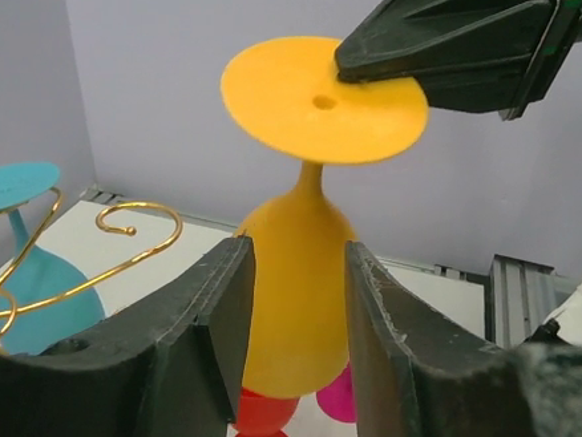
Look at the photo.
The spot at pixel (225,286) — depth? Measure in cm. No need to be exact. The distance from the camera to the spot at pixel (225,286) is 11 centimeters.
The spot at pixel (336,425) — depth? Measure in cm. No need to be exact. The distance from the camera to the spot at pixel (336,425) is 59 centimeters.
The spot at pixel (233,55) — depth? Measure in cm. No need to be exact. The distance from the camera to the spot at pixel (233,55) is 78 centimeters.
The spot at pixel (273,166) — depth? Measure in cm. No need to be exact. The distance from the camera to the spot at pixel (273,166) is 86 centimeters.
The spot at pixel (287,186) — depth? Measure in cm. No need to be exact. The distance from the camera to the spot at pixel (287,186) is 87 centimeters.
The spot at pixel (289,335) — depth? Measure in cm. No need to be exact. The distance from the camera to the spot at pixel (289,335) is 24 centimeters.
